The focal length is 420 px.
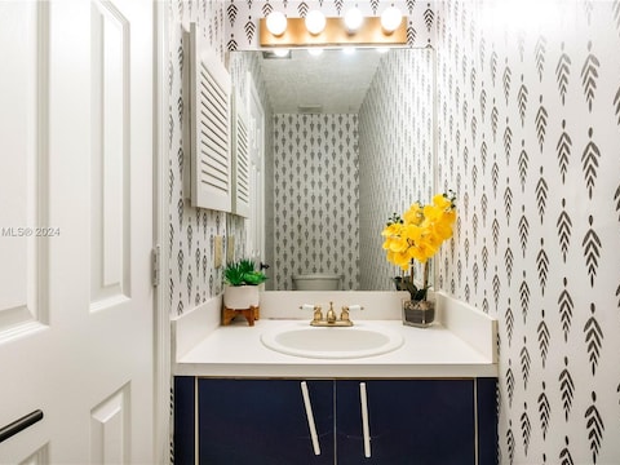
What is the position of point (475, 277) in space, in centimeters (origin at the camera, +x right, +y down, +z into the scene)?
(54, 15, 137)

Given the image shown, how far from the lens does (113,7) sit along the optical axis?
873 mm

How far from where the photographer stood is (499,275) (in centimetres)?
117

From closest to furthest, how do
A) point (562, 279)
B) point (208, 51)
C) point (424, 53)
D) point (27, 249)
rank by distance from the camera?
point (27, 249) < point (562, 279) < point (208, 51) < point (424, 53)

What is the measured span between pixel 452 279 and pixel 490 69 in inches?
30.3

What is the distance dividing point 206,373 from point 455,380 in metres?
0.71

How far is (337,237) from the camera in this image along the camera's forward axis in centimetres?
186

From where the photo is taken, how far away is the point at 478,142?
1308 millimetres

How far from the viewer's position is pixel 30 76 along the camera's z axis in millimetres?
634

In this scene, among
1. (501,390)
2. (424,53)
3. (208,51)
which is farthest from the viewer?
(424,53)

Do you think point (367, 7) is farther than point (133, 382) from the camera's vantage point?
Yes

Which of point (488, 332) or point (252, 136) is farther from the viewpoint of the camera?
point (252, 136)

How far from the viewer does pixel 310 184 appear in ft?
6.12

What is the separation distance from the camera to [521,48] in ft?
3.33

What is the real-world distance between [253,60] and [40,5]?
1.29 meters

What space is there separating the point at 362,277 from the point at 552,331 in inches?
39.3

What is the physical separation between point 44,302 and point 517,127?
108cm

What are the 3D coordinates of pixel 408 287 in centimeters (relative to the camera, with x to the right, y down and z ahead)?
(42, 23, 175)

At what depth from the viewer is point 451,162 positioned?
1589 mm

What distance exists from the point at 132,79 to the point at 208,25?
0.76 metres

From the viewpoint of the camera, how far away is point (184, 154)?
4.25 ft

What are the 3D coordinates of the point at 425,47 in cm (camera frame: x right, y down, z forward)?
(51, -82, 183)

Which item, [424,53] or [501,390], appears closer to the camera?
[501,390]
